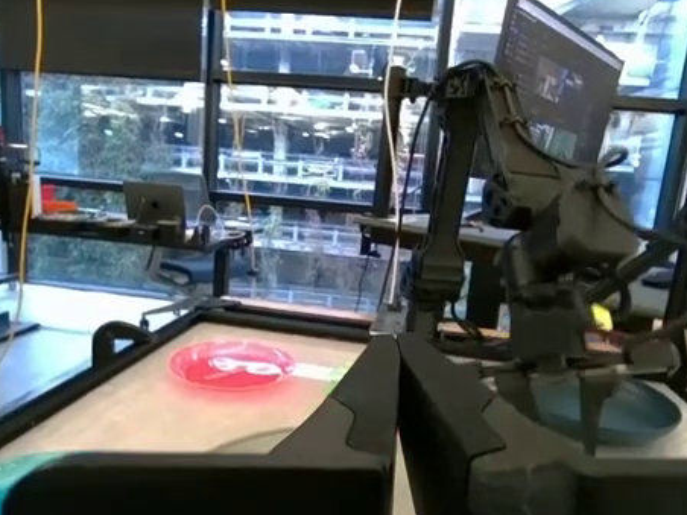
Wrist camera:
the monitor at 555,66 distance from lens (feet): 3
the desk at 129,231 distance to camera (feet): 7
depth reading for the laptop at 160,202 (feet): 7
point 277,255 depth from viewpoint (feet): 10
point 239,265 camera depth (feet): 9
